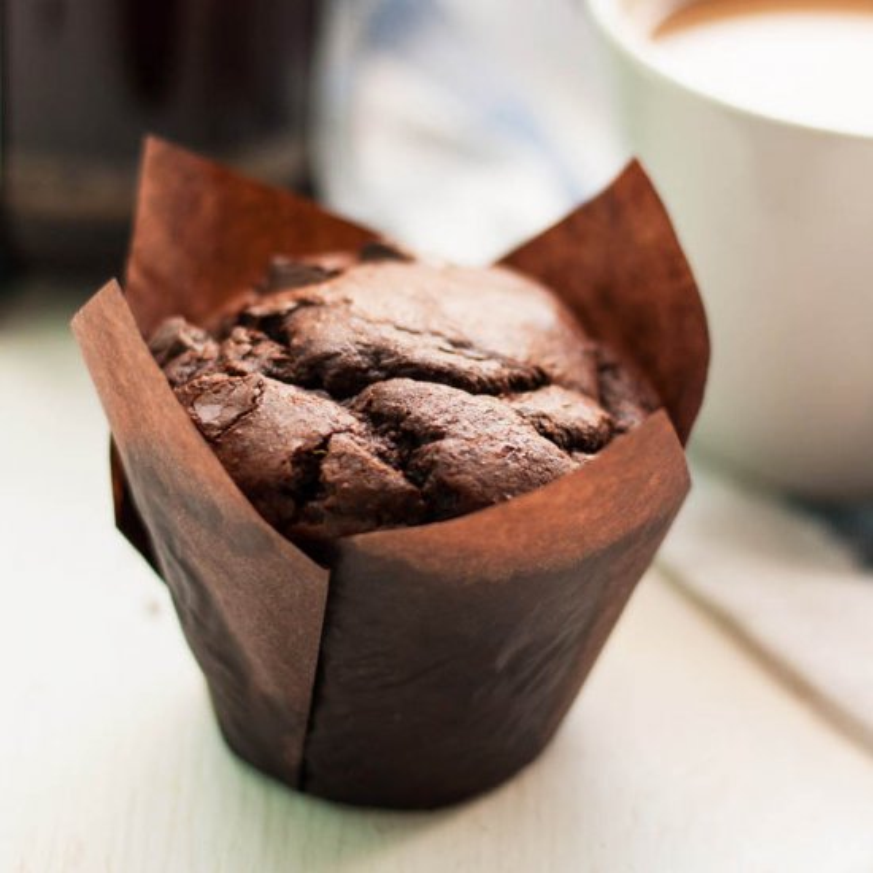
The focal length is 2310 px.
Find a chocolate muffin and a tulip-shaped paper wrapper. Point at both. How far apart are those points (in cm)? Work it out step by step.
Chocolate muffin: pixel (394, 389), depth ≈ 33.2 cm
Tulip-shaped paper wrapper: pixel (413, 597), depth ≈ 31.8 cm
Difference across the image ≈ 2.9 cm
Depth difference = 33.2 − 31.8 = 1.4 cm
Distance = √(difference across the image² + depth difference²) = √(2.9² + 1.4²) = 3.2 cm
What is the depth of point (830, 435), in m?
0.416
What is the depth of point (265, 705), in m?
0.344
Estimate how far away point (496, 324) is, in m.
0.349
